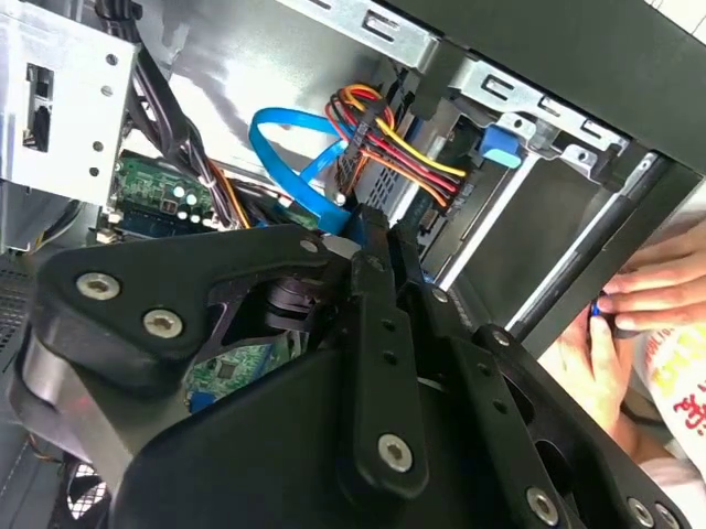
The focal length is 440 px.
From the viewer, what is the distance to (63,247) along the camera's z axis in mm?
337

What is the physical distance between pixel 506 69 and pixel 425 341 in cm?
10.0

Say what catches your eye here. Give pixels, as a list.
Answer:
- flat blue cable (275, 164)

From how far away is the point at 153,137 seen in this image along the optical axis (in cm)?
21.8

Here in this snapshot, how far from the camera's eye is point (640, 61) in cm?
15.1

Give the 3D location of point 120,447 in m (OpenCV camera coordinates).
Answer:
(-0.032, 0.026, 0.060)

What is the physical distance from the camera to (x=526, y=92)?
154mm

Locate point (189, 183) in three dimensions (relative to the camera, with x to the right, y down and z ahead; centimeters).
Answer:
(-11.6, -5.7, 31.4)

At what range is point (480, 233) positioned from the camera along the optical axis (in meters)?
0.204

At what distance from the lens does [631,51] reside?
0.148 m

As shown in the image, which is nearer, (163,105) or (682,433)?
(163,105)

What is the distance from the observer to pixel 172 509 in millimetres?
51

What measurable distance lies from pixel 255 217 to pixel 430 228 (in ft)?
0.429

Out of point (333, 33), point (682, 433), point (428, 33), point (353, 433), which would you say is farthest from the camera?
point (682, 433)

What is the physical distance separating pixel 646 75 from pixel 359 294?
0.454ft

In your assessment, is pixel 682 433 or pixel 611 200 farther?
pixel 682 433

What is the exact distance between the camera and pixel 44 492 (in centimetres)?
32.4

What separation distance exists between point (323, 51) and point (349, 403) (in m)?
0.277
